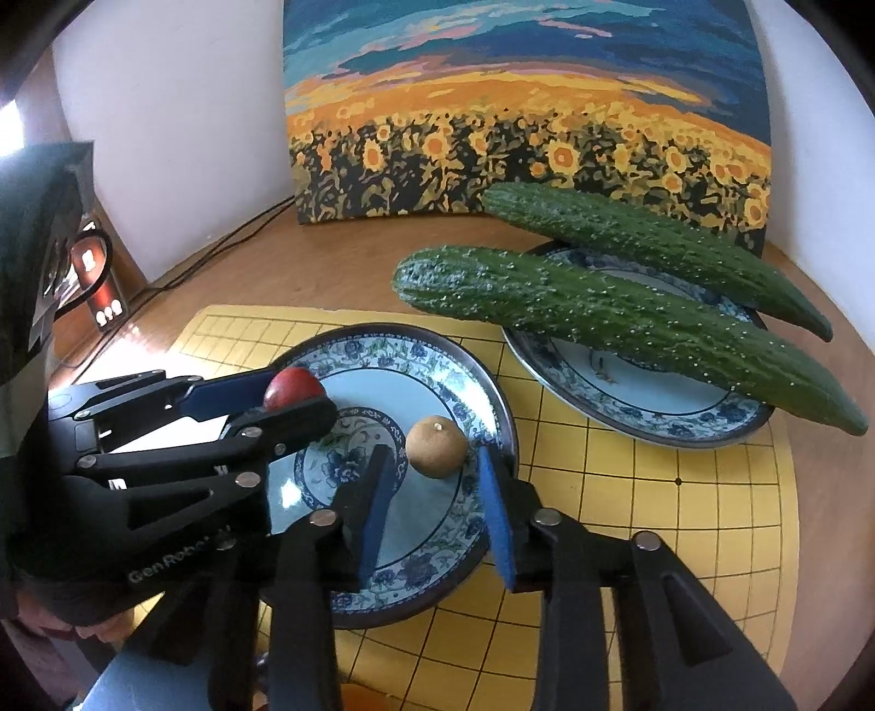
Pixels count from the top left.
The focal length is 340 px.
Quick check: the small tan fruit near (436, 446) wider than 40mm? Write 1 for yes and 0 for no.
0
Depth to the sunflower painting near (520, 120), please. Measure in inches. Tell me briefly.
The distance from the camera to the sunflower painting near (520, 120) is 8.6in.
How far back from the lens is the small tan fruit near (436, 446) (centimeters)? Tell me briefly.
The small tan fruit near (436, 446) lies at roughly 12.3cm from the camera.
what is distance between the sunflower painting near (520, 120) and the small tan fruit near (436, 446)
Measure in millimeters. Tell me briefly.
From the sunflower painting near (520, 120) to the small tan fruit near (436, 446) it is 263mm.
